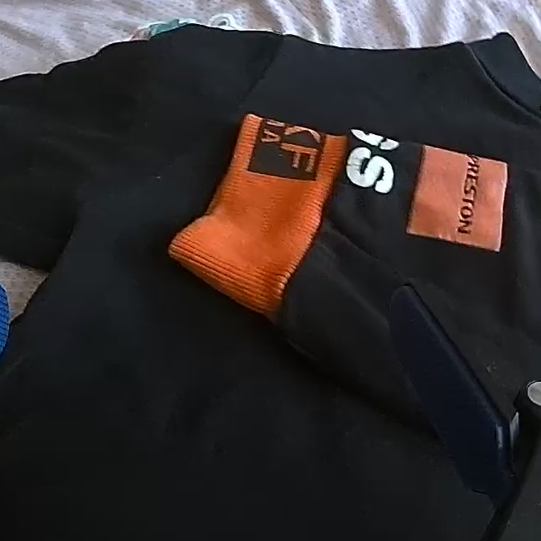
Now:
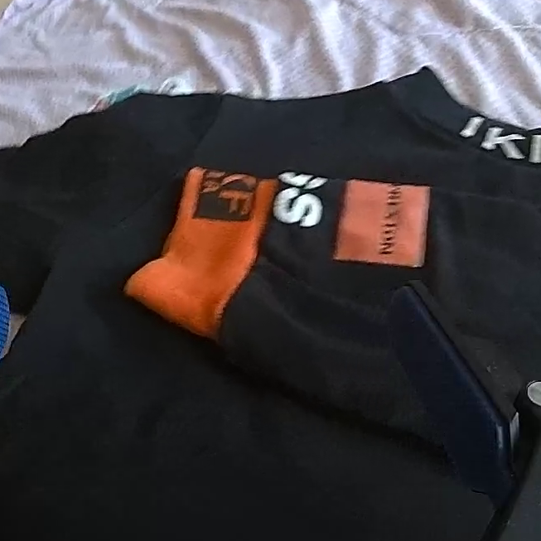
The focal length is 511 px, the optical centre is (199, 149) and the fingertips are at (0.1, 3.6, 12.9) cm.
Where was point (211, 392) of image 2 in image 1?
[262, 379]
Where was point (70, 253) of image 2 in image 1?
[99, 202]
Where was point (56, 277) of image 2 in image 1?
[83, 229]
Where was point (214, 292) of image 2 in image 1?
[273, 261]
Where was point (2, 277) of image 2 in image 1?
[17, 225]
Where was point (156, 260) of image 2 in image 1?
[204, 217]
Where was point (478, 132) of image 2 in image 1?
out of view
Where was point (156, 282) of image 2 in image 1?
[204, 243]
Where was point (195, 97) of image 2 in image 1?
[251, 34]
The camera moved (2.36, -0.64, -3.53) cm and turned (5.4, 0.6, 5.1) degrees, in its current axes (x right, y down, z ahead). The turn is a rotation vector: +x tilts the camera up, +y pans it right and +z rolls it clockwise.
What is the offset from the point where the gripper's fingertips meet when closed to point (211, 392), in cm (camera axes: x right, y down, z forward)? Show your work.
Same point in image 1: (262, 379)
Lens distortion: too large to triangulate
Depth ≈ 19.3 cm
Right of the camera ≈ 0.5 cm
Down from the camera ≈ 10.0 cm
From the fingertips = (right, down, depth) - fingertips = (0.5, 10.0, 19.3) - (0.1, 3.6, 12.9) = (0.4, 6.4, 6.4) cm
If I closed now, would that point be between the fingertips? no
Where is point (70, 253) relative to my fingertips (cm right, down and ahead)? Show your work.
Same point in image 1: (99, 202)
Lens distortion: too large to triangulate
Depth ≈ 24.3 cm
Right of the camera ≈ -6.4 cm
Down from the camera ≈ 5.2 cm
From the fingertips = (right, down, depth) - fingertips = (-6.4, 5.2, 24.3) - (0.1, 3.6, 12.9) = (-6.5, 1.6, 11.4) cm
If I closed now, would that point be between the fingertips? no
